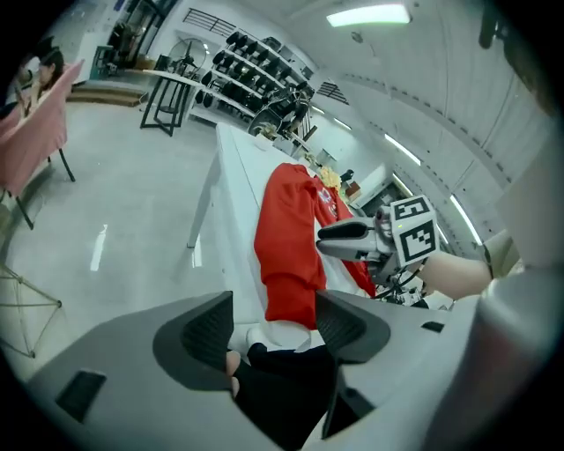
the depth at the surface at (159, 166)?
About 98.9 centimetres.
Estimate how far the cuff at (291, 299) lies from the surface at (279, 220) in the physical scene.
About 9.0 centimetres.
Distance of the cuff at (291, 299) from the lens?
About 13.5 centimetres.
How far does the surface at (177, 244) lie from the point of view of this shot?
About 78.4 centimetres.
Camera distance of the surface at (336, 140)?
About 520.2 centimetres.
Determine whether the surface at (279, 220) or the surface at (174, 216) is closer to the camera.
The surface at (279, 220).
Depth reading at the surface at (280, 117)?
About 144.1 centimetres.
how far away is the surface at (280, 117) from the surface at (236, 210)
About 187.0 centimetres.
